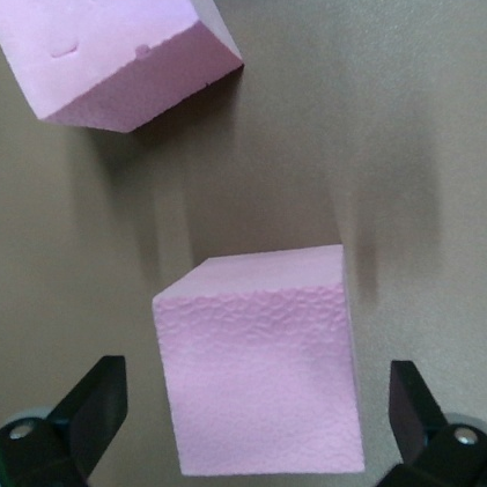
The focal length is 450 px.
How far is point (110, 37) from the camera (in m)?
0.132
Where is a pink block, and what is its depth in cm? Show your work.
Position in the image: (259, 371)
Opposite edges: (164, 377), (351, 358)
Apparent size = √((351 - 164)² + (377 - 358)²) = 188 px
Real size ≈ 5.8 cm
Depth = focal length × real size / apparent size = 450 × 5.8 / 188 = 13.9 cm
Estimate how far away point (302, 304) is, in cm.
13.0
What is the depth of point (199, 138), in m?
0.192
